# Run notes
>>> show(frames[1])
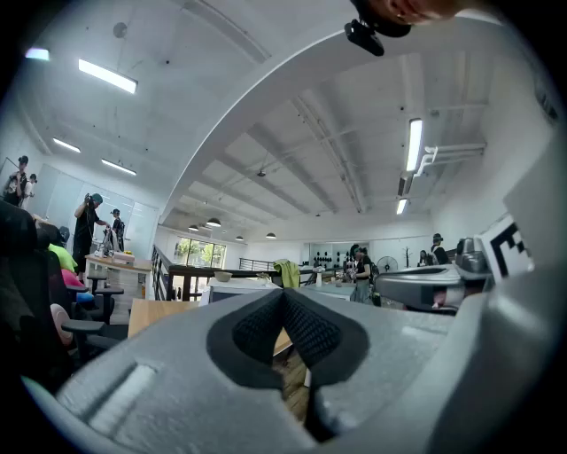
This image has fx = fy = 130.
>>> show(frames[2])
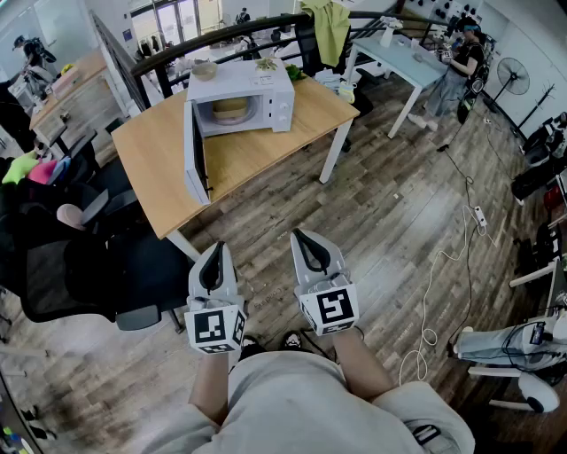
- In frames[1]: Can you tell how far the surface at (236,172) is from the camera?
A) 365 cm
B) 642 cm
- A
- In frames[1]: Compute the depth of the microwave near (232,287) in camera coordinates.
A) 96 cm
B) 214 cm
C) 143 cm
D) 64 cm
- D
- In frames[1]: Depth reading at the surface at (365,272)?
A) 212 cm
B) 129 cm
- A
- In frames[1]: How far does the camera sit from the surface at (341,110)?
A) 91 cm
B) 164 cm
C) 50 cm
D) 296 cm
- B
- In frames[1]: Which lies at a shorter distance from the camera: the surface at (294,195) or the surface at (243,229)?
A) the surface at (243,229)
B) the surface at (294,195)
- B
